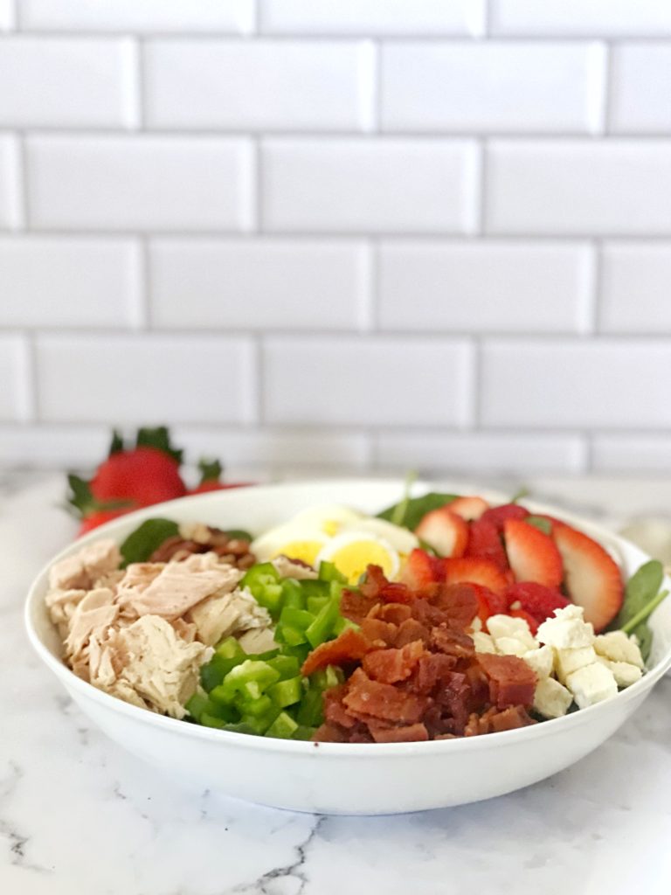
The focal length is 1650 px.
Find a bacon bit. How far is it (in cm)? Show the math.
Location: (381, 700)
Opposite edges: (347, 690), (422, 712)
Size in the image = sqrt((422 - 347)^2 + (712 - 690)^2) = 78 px
Real size: about 2.9 cm
Distance = focal length * real size / size in the image = 1650 * 2.9 / 78 = 61.3 cm
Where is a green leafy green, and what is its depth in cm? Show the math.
Location: (415, 509)
Opposite edges: (379, 518), (457, 494)
Size in the image = sqrt((457 - 379)^2 + (518 - 494)^2) = 82 px
Real size: about 4.1 cm
Distance = focal length * real size / size in the image = 1650 * 4.1 / 82 = 82.5 cm
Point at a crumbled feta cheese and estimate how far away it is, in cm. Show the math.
Location: (566, 629)
Opposite edges: (537, 632), (593, 627)
Size in the image = sqrt((593 - 537)^2 + (632 - 627)^2) = 56 px
Real size: about 2.2 cm
Distance = focal length * real size / size in the image = 1650 * 2.2 / 56 = 64.8 cm
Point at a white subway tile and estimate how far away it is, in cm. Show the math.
Location: (140, 183)
Opposite edges: (29, 181), (251, 184)
Size in the image = sqrt((251 - 29)^2 + (184 - 181)^2) = 222 px
Real size: about 12.5 cm
Distance = focal length * real size / size in the image = 1650 * 12.5 / 222 = 92.9 cm
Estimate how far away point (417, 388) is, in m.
0.955
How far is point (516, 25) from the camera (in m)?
0.893
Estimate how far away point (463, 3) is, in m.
0.892
